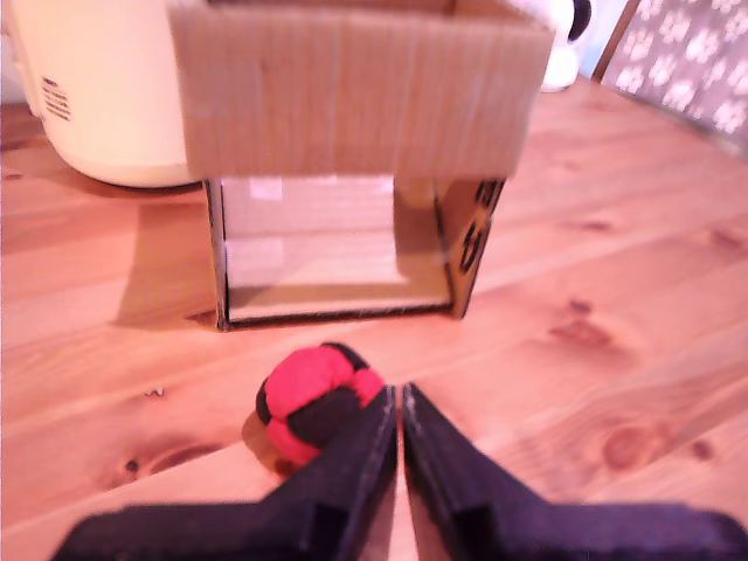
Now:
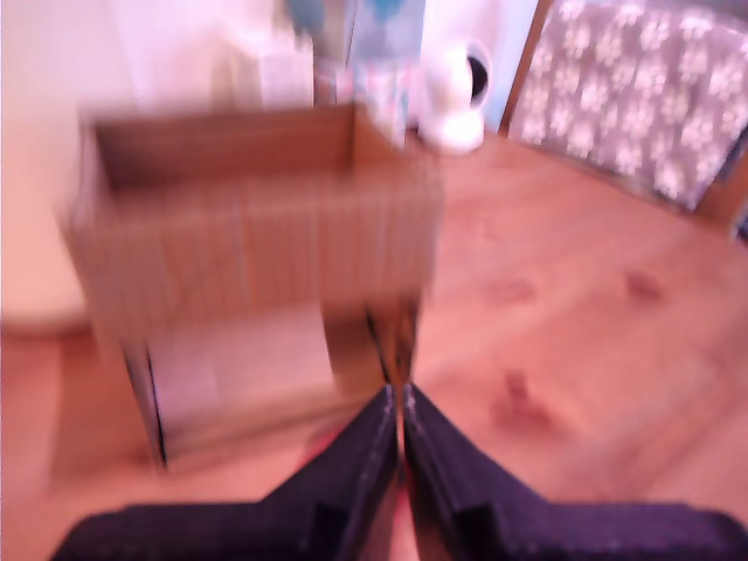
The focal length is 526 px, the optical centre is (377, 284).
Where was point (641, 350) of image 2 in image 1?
[718, 299]
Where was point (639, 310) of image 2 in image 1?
[722, 262]
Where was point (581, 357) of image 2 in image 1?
[653, 295]
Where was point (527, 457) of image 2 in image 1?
[583, 376]
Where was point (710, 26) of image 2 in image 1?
out of view
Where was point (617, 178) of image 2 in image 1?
[713, 135]
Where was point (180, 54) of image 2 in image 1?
out of view
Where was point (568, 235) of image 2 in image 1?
[653, 182]
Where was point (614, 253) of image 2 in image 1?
[701, 205]
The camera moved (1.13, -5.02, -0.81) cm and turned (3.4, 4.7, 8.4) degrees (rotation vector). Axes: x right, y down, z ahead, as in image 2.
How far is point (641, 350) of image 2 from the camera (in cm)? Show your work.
Match in image 1: (718, 299)
Lens distortion: small
Corrected for the turn = (718, 299) rotated by (-3.4, -4.7, -8.4) degrees = (661, 284)
Shift in y = 284 - 350 = -66 px
Pixels from centre = 284 - 284 = 0 px
Depth = (focal length * move down - pixels from centre * move ahead) / shift = (526 * (-5.02) - 0 * (-0.81)) / (-66) = (-2640.52 - 0) / (-66) = -2640.52 / (-66) = 40.0 cm
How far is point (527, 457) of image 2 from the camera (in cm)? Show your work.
Match in image 1: (583, 376)
Lens distortion: small
Corrected for the turn = (583, 376) rotated by (-3.4, -4.7, -8.4) degrees = (550, 378)
Shift in y = 378 - 457 = -79 px
Pixels from centre = 378 - 284 = 94 px
Depth = (focal length * move down - pixels from centre * move ahead) / shift = (526 * (-5.02) - 94 * (-0.81)) / (-79) = (-2640.52 - (-76.14)) / (-79) = -2564.38 / (-79) = 32.5 cm
